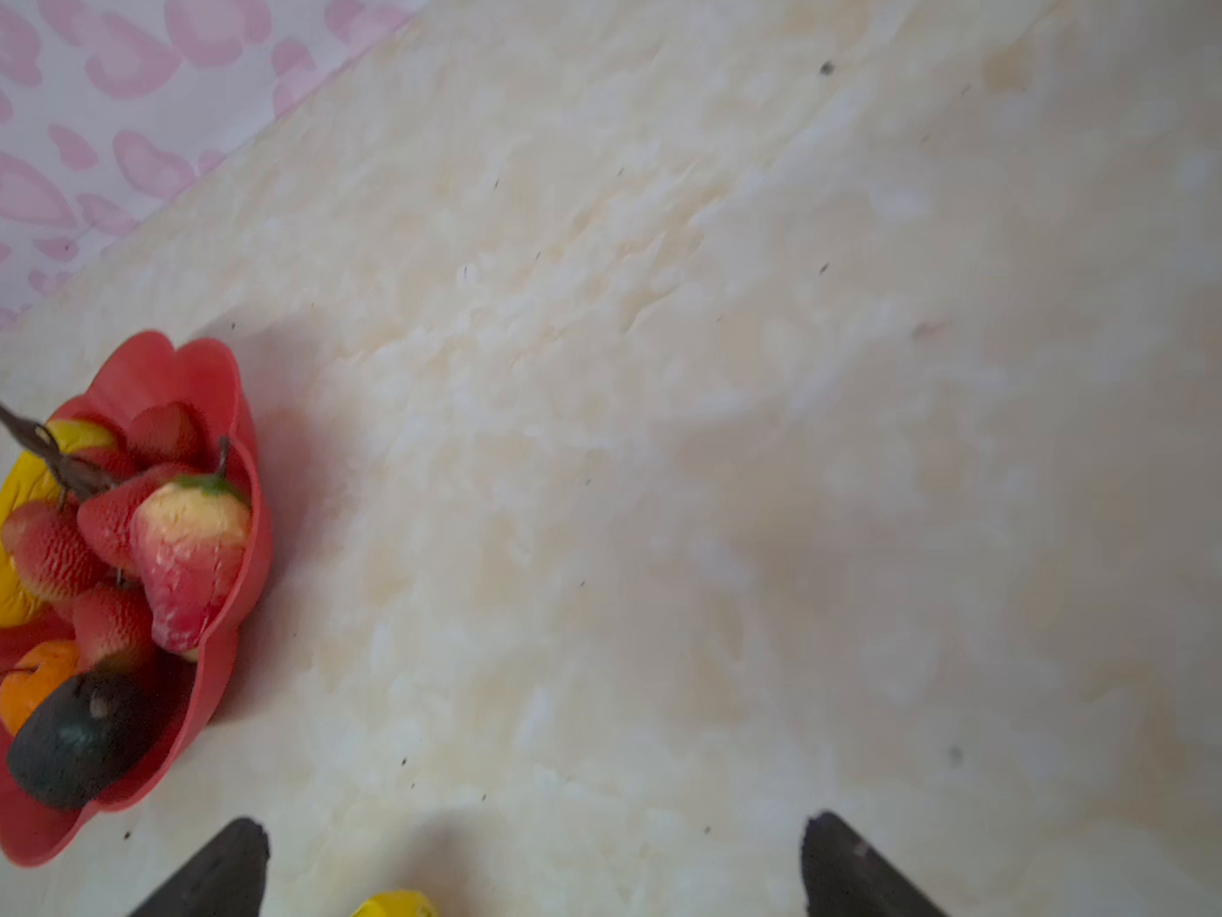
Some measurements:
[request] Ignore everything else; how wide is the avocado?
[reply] 4.3 centimeters
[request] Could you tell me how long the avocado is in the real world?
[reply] 6.4 centimeters
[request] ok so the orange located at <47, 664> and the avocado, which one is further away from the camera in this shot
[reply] the orange
